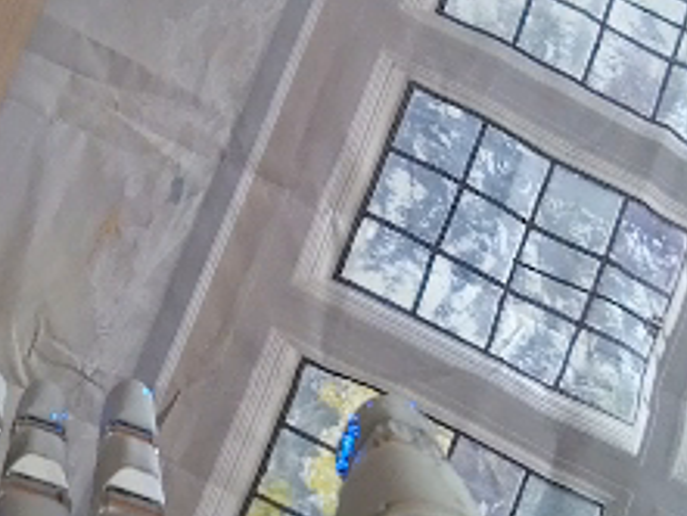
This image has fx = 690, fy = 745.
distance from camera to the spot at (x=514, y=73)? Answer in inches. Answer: Somewhere near 26.8 inches.
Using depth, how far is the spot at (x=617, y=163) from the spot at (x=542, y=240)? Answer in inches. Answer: Estimated: 3.7 inches.
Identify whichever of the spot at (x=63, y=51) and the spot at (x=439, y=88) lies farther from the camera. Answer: the spot at (x=439, y=88)
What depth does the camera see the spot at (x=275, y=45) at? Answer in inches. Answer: 24.0 inches from the camera.
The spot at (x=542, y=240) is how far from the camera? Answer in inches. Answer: 25.8 inches.
